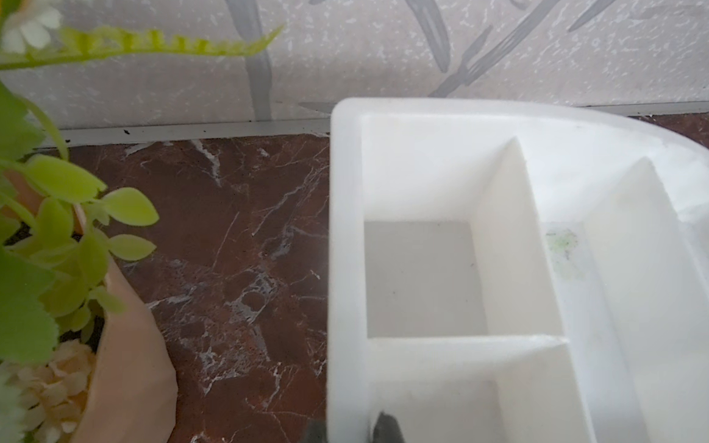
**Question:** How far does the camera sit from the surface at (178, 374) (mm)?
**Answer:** around 337 mm

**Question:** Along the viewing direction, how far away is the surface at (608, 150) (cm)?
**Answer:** around 14.6 cm

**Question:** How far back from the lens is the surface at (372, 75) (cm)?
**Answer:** around 45.1 cm

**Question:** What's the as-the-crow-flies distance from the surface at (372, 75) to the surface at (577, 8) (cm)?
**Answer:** around 21.8 cm

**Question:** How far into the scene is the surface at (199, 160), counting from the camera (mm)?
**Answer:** around 428 mm

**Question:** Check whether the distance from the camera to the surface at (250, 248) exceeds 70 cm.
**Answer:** no

